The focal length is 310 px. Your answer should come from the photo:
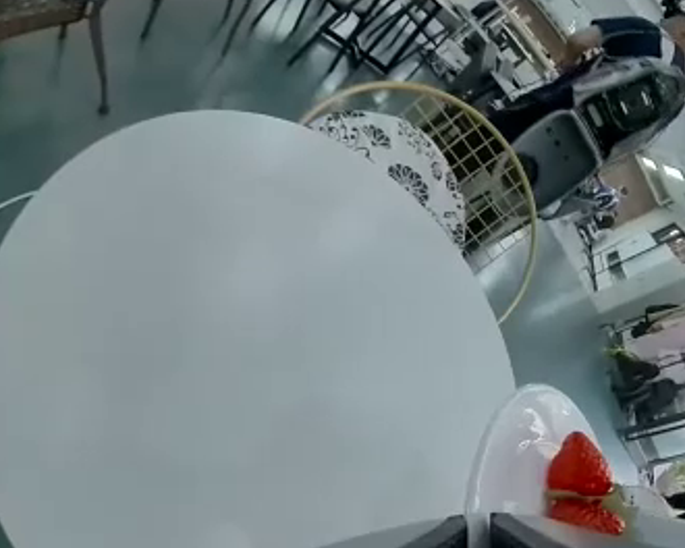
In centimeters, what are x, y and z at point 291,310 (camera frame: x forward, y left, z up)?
(25.8, 4.0, -2.7)

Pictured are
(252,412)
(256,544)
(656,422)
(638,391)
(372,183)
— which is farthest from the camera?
(638,391)

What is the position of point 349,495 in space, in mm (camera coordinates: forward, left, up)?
(191, 6, -150)

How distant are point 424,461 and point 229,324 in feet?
0.62

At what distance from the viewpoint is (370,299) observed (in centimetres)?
30.9

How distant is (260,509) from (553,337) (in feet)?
8.78

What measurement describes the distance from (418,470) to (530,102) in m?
1.31

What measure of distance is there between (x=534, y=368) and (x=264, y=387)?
2.06 meters

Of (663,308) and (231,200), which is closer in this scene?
(231,200)

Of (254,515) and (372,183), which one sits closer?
(254,515)

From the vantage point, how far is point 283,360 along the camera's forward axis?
9.06 inches

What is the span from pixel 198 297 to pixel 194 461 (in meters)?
0.10

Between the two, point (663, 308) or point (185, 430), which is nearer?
point (185, 430)

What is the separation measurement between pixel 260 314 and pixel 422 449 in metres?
0.17

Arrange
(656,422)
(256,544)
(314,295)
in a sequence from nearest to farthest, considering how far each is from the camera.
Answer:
(256,544)
(314,295)
(656,422)

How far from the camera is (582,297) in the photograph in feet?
10.69

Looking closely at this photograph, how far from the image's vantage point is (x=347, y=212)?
35.4 cm

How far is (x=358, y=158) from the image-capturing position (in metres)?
0.41

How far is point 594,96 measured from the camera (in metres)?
0.89

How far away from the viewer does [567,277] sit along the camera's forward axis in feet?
10.73

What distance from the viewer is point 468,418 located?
0.29 metres

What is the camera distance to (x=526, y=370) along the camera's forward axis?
5.432 ft

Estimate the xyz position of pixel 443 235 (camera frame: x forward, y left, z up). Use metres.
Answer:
(0.438, -0.136, 0.058)
